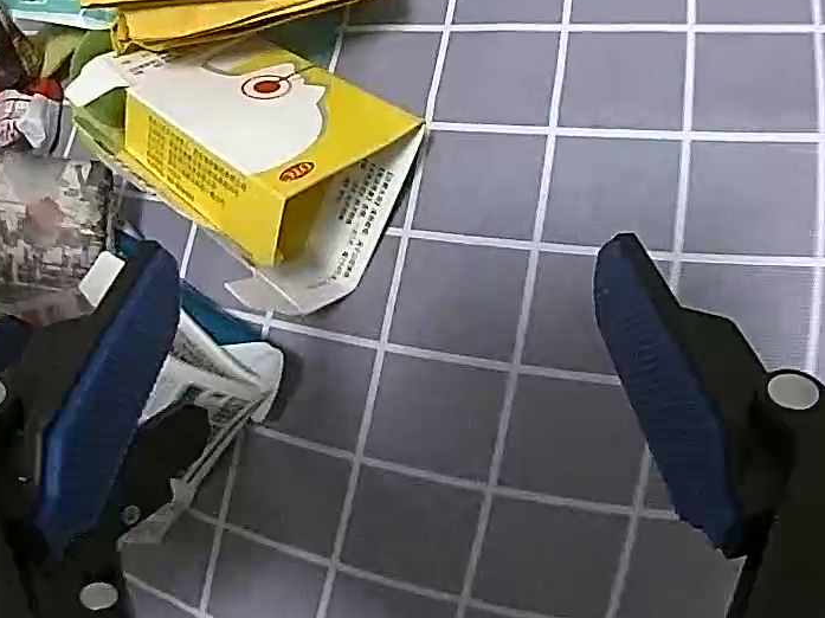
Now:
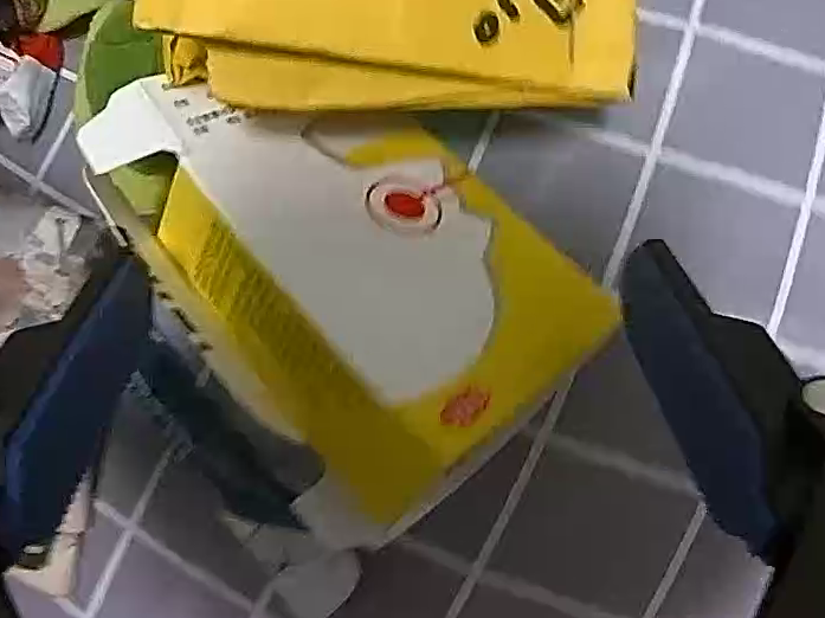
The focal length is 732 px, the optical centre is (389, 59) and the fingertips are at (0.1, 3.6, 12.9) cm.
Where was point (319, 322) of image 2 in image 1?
[208, 148]
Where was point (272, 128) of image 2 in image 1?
[183, 64]
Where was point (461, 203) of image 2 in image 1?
[305, 80]
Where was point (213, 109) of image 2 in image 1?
[145, 61]
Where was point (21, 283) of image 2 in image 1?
[57, 213]
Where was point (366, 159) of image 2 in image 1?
[243, 70]
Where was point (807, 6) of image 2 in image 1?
out of view
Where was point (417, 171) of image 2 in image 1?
[276, 70]
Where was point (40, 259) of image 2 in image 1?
[68, 194]
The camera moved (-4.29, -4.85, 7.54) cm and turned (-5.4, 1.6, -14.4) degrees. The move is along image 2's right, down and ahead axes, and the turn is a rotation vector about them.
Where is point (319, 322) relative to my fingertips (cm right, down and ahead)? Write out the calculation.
In image 1: (208, 148)
Lens distortion: small
Without the rotation = (208, 148) rotated by (5.4, -1.6, 14.4) degrees = (179, 29)
Parallax in y = 29 − 322 = -293 px
Pixels from centre = 29 − 59 = -30 px
Depth = (focal length × move down − pixels from centre × move ahead) / parallax = (732 × (-4.85) − (-30) × 7.54) / (-293) = (-3550.2 − (-226.2)) / (-293) = -3324 / (-293) = 11.3 cm
Right of the camera ≈ -1.1 cm
Down from the camera ≈ 4.3 cm
From the fingertips = (right, down, depth) − fingertips = (-1.1, 4.3, 11.3) − (0.1, 3.6, 12.9) = (-1.2, 0.7, -1.6) cm
If I closed now, would that point be between the fingertips? yes
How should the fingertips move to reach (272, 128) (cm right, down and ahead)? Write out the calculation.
In image 1: (183, 64)
Lens distortion: small
Without the rotation = (183, 64) rotated by (5.4, -1.6, 14.4) degrees = (173, -60)
Parallax in y = -60 − 128 = -188 px
Pixels from centre = -60 − 59 = -119 px
Depth = (focal length × move down − pixels from centre × move ahead) / parallax = (732 × (-4.85) − (-119) × 7.54) / (-188) = (-3550.2 − (-897.26)) / (-188) = -2652.94 / (-188) = 14.1 cm
Right of the camera = (x − centre x) × depth / focal length = (272 − 389) × 14.1 / 732 = -2.3 cm
Down from the camera = (y − centre y) × depth / focal length = (128 − 59) × 14.1 / 732 = 1.3 cm
From the fingertips = (right, down, depth) − fingertips = (-2.3, 1.3, 14.1) − (0.1, 3.6, 12.9) = (-2.4, -2.3, 1.2) cm
If I closed now, would that point be between the fingertips? no
